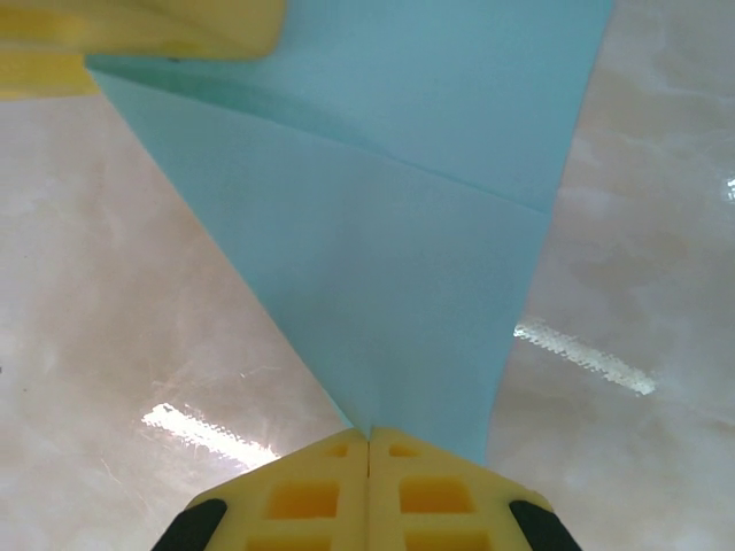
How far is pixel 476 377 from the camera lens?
10.8cm

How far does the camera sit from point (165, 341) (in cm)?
11.5

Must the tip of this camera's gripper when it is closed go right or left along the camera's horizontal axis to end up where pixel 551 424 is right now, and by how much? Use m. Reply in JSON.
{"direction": "right", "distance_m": 0.045}

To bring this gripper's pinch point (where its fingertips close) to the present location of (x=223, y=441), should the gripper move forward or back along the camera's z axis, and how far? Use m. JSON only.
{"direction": "forward", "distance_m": 0.023}

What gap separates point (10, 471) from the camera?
12.0cm

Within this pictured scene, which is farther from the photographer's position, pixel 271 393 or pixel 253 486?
pixel 271 393

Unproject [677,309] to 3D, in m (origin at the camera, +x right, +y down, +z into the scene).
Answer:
(0.075, 0.007, 0.108)

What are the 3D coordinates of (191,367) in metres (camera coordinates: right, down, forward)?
(-0.045, 0.022, 0.116)

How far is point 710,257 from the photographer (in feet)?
0.352

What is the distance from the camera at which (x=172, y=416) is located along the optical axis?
0.117 meters

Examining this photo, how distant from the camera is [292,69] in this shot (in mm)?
110

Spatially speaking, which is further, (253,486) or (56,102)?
(56,102)

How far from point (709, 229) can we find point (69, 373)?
0.164 metres

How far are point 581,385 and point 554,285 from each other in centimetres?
2.6

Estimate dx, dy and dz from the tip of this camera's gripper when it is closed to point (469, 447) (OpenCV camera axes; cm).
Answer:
(2.4, 0.6, 1.7)

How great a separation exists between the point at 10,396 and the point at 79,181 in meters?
0.060

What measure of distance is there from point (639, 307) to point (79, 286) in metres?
0.141

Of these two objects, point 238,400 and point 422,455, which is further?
point 238,400

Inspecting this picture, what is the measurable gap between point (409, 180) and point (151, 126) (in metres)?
0.066

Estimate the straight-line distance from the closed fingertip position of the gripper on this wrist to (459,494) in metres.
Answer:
0.028

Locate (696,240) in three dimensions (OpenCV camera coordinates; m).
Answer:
(0.079, -0.010, 0.107)

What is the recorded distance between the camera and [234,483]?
0.224ft

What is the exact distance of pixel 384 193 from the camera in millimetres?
109

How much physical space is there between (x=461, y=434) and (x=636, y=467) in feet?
0.148

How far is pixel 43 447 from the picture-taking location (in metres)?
0.119
